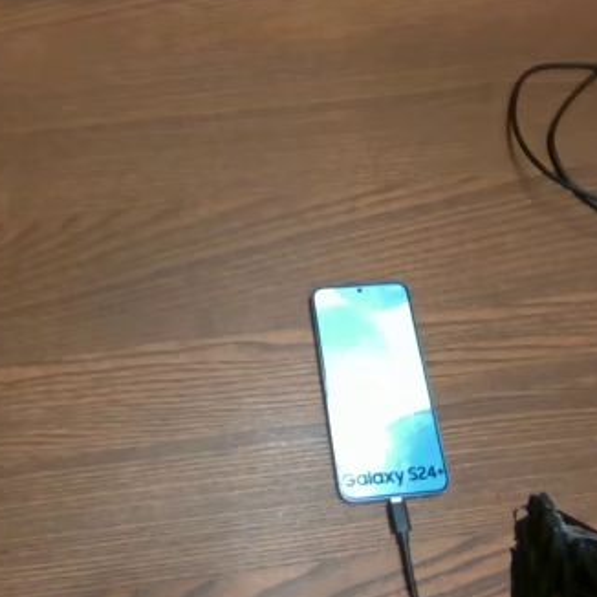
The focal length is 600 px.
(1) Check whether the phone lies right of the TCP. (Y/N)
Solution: Y
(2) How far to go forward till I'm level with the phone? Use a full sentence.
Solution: Along where the gripper points, the separation between its tips and the phone is 28.6 centimetres.
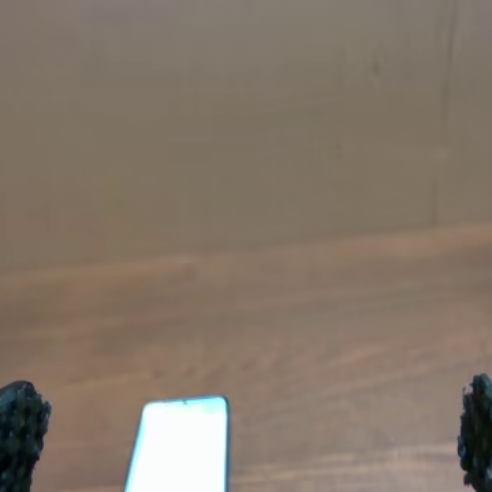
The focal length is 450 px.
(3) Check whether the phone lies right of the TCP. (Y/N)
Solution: N
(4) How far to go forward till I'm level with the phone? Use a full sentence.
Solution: Along where the gripper points, the separation between its tips and the phone is 17.5 centimetres.
